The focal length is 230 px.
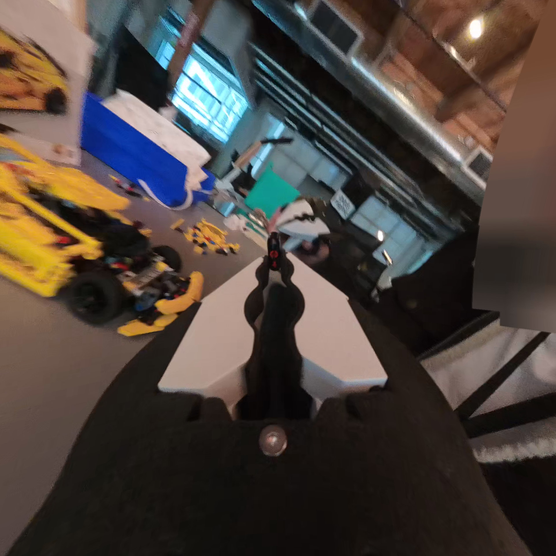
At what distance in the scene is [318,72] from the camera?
4546 millimetres

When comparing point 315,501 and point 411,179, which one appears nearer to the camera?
point 315,501

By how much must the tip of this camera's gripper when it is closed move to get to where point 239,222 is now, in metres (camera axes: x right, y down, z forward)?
(-0.129, -0.172, 0.627)

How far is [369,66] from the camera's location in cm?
290.6

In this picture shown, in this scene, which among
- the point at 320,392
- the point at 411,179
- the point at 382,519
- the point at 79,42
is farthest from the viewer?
the point at 411,179

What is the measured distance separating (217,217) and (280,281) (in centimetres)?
34.3

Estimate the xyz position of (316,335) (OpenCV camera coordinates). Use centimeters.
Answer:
(1.3, 2.0, 7.9)

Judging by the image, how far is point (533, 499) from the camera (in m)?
0.17

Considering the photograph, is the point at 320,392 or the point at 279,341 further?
the point at 279,341

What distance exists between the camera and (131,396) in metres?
0.06

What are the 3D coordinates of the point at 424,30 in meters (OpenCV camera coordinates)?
(1.374, -2.314, 2.181)

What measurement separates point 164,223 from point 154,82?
1.38 m

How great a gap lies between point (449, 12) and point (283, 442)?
4207mm

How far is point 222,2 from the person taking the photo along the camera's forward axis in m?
4.35

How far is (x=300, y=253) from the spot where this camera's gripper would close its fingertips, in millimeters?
240

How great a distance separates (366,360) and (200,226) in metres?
0.53

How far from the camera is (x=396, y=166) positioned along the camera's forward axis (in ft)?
15.76

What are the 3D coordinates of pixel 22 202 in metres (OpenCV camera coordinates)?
(-0.188, -0.056, 0.172)

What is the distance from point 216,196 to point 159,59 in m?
5.87

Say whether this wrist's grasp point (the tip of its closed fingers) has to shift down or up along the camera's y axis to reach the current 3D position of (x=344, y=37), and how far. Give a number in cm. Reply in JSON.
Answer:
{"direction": "up", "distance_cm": 282.6}

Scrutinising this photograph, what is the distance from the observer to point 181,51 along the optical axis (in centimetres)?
346.2

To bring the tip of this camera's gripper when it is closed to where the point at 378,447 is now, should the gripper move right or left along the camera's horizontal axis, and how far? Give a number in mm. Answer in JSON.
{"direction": "right", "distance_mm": 21}

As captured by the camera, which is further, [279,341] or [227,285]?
[279,341]

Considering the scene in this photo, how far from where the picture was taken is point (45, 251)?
6.61 inches

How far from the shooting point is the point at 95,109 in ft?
1.54

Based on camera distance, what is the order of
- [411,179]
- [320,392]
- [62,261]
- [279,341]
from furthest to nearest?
[411,179] → [279,341] → [62,261] → [320,392]

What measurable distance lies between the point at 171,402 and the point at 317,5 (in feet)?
13.52
